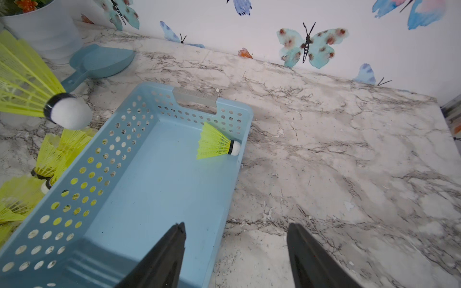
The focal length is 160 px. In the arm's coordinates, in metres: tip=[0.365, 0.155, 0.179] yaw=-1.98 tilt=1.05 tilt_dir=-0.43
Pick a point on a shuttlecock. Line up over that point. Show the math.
Shuttlecock: pixel (215, 145)
Spot straight below the gripper: (229, 248)
Error right in the image ≈ -0.026 m
Error up in the image ≈ 0.139 m
Image right, in the arm's axes = (cos(yaw), sin(yaw)) = (cos(-1.98), sin(-1.98)) = (-0.398, -0.917)
Image up, in the arm's axes = (-sin(yaw), cos(yaw)) = (0.917, -0.398)
Move = error right × image right + error up × image up = -0.026 × (-0.398, -0.917) + 0.139 × (0.917, -0.398) = (0.138, -0.031) m
Target = tip + move = (0.365, 0.155) + (0.138, -0.031) = (0.503, 0.124) m
Length of the move = √(0.138² + (-0.031)²) = 0.141 m
Already lined up (within 0.02 m)? 0.141 ≥ 0.02, so no
